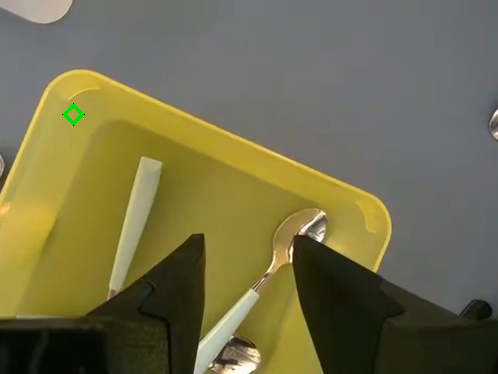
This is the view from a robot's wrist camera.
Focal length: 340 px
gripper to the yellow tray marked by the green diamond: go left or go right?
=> left
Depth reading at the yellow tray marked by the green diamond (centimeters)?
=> 18.3 cm
